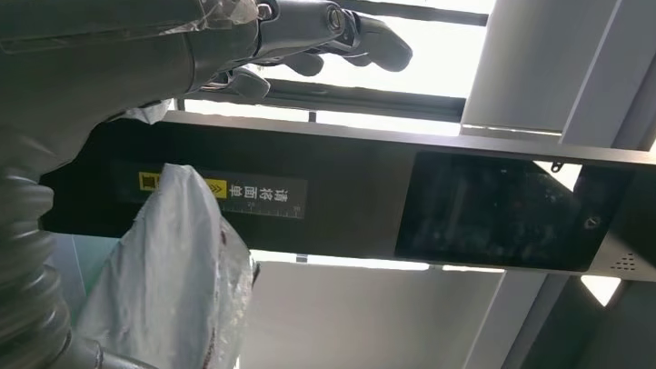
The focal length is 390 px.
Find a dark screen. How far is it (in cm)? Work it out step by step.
Position in the image: (490, 212)
Edge pixels: (404, 204), (610, 222)
Size in the image = √((610 - 404)² + (222 - 204)²) = 207 px
True size ≈ 23.3 cm
Distance from the camera = focal length × true size / size in the image = 390 × 23.3 / 207 = 43.9 cm
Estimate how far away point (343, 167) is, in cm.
40.8
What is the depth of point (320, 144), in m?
0.398
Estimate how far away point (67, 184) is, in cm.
41.9
